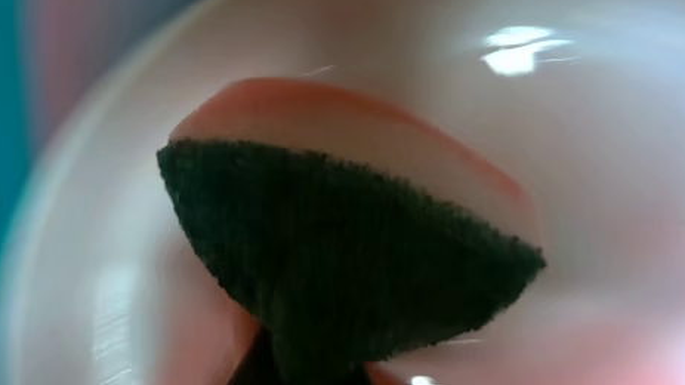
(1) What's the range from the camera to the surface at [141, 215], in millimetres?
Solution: About 98 mm.
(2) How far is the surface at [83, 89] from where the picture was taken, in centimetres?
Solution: About 9.3 cm.
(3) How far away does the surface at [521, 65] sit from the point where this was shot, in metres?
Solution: About 0.089 m.
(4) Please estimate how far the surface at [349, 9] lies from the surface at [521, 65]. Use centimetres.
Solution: About 3.3 cm.
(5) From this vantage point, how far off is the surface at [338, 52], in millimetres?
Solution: About 90 mm.
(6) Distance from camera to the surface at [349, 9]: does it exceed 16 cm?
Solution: Nope.
